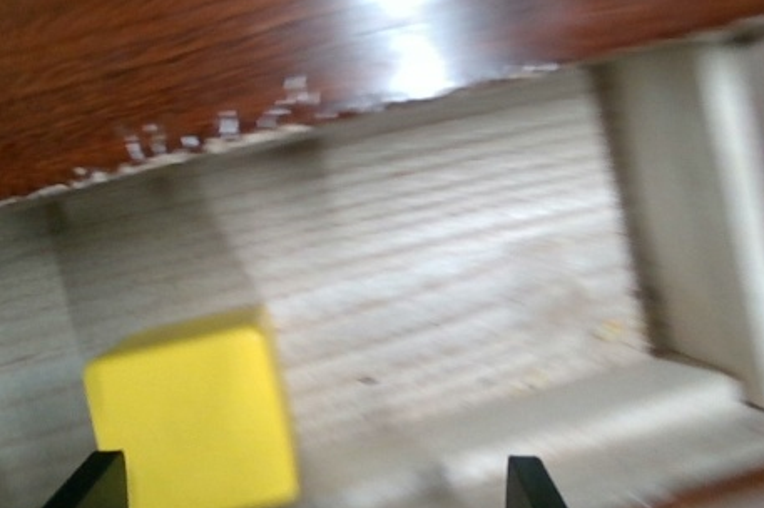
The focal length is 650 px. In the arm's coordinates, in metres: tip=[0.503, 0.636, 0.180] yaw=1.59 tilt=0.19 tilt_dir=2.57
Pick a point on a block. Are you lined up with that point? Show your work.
Block: pixel (191, 421)
Going straight down, the gripper lands at: (314, 414)
Offset right in the image: about -0.033 m
Offset up in the image: about 0.014 m
Image right, in the arm's axes = (cos(yaw), sin(yaw)) = (cos(1.59), sin(1.59)) = (-0.019, 1.000)
Image up, in the arm's axes = (-sin(yaw), cos(yaw)) = (-1.000, -0.019)
Move = offset right * image right + offset up * image up = -0.033 * (-0.019, 1.000) + 0.014 * (-1.000, -0.019) = (-0.013, -0.033) m
Goal = tip + move = (0.503, 0.636) + (-0.013, -0.033) = (0.490, 0.603) m
Distance to move = sqrt((-0.013)^2 + (-0.033)^2) = 0.035 m
Lined up (within 0.02 m)? 0.035 >= 0.02, so no
